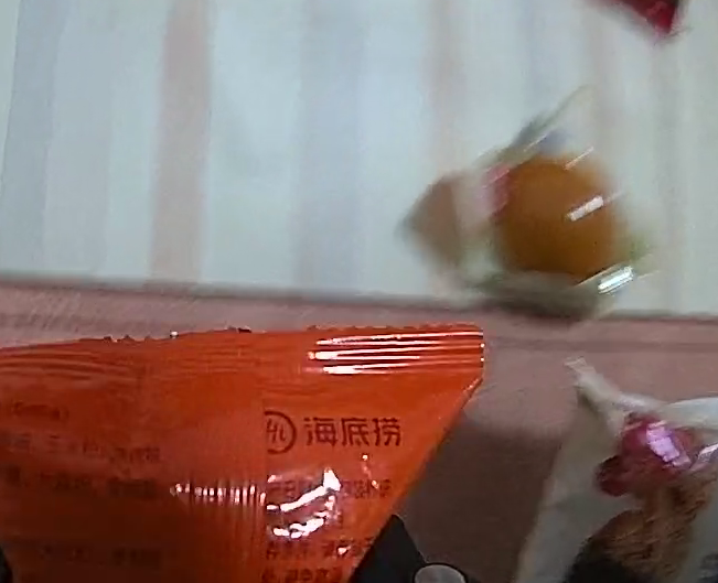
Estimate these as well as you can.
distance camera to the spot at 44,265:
15.7 centimeters
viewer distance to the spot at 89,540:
6.9 centimeters
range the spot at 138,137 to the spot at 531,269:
11.7 centimeters
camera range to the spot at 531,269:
19.7 centimeters
